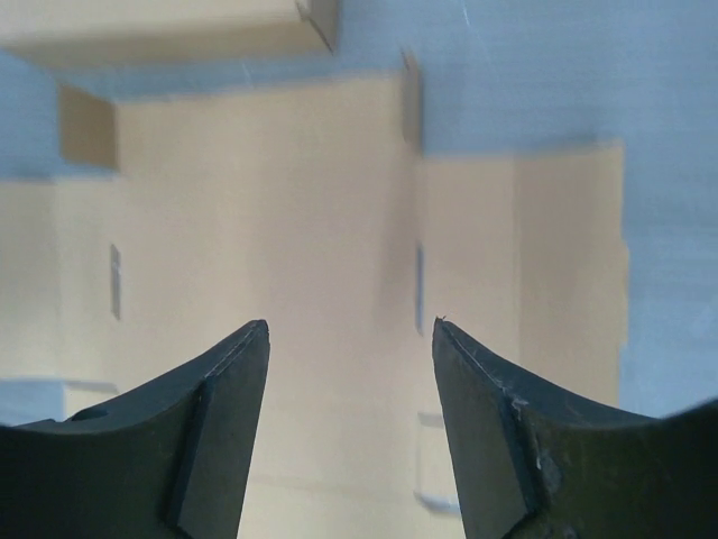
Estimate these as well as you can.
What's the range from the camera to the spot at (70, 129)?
Its depth is about 345 mm.
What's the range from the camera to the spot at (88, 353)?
Its depth is about 378 mm.
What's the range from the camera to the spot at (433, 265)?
Its depth is about 302 mm.
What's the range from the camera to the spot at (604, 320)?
Its depth is about 276 mm.
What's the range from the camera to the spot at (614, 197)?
Its depth is about 272 mm.
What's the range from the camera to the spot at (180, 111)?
Its depth is about 347 mm.
